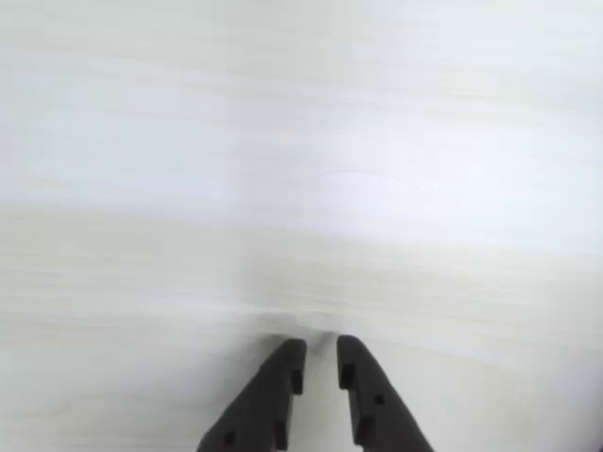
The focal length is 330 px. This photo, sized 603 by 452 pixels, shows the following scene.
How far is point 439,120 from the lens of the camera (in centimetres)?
12.6

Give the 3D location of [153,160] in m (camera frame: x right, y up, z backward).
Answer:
(-0.052, 0.023, -0.114)

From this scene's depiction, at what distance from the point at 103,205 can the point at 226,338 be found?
6.4 cm

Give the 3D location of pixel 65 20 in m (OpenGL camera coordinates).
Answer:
(-0.083, 0.073, -0.114)

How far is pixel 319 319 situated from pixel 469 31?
0.117 metres

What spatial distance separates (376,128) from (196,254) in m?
0.079

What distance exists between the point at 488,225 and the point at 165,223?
117 mm

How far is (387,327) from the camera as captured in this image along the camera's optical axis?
12.4 centimetres

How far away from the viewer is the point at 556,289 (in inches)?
5.03

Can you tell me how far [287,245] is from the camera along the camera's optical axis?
11.9 cm

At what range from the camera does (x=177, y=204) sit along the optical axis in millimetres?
114

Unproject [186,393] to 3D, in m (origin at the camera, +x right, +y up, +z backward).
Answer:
(-0.042, -0.061, -0.113)

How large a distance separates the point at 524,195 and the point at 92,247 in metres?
0.157

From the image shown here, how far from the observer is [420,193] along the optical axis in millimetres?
125

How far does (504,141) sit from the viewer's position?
0.128m

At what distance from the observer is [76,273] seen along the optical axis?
0.111m

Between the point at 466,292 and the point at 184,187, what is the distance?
110 millimetres

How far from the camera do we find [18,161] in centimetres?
11.0
